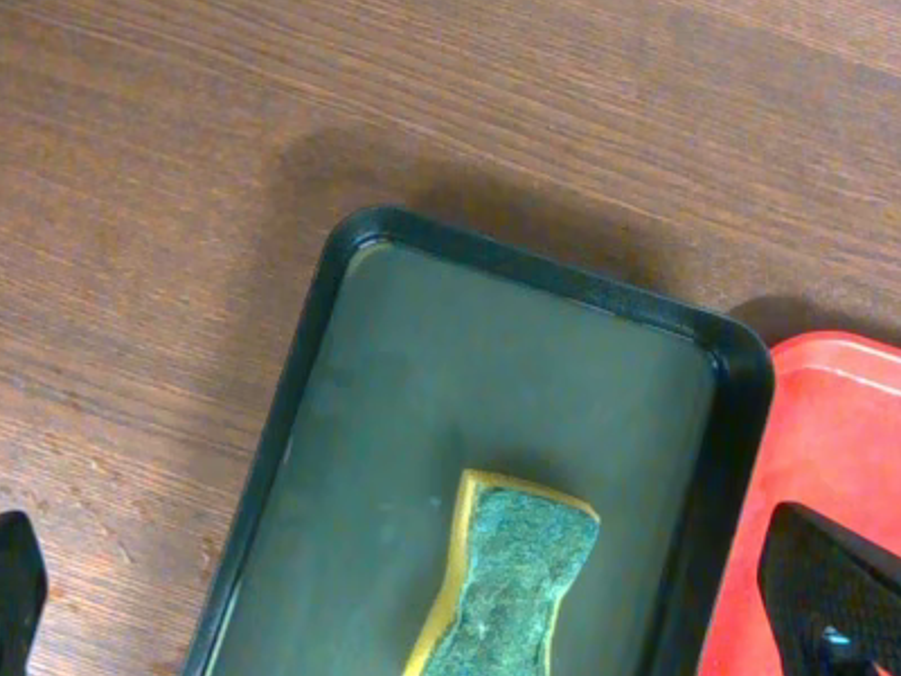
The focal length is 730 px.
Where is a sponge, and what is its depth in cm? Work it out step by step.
Location: (523, 528)
Endpoints: (445, 580), (557, 614)
Size in pixels = √((557 − 445)² + (614 − 580)²) = 117 px
Real size ≈ 4.6 cm
Distance = focal length × real size / size in pixels = 730 × 4.6 / 117 = 28.7 cm
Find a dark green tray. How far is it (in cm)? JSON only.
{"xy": [483, 359], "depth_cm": 32.5}
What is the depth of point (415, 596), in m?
0.312
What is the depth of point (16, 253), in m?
0.326
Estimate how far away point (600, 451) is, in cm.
32.2
